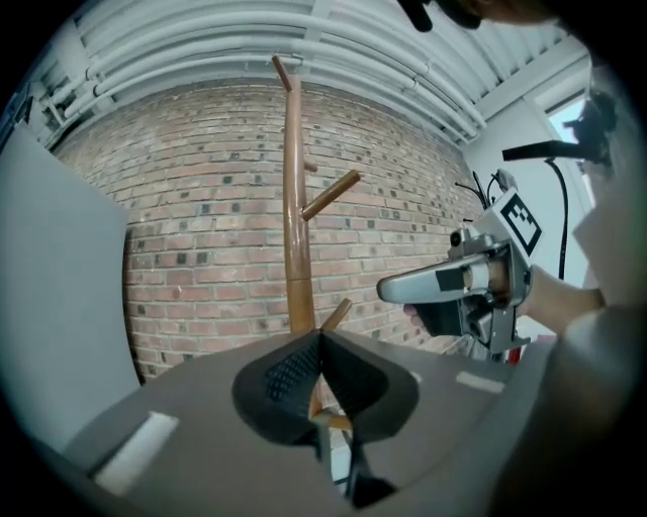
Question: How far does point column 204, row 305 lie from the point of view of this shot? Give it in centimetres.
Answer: Approx. 41 cm.

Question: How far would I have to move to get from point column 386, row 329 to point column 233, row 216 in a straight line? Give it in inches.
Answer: Approx. 29 in.

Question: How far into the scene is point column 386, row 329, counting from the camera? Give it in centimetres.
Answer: Approx. 58 cm.

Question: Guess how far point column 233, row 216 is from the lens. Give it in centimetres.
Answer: Approx. 48 cm.

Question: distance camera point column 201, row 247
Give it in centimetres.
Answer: Approx. 43 cm.

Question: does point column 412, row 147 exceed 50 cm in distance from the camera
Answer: Yes.

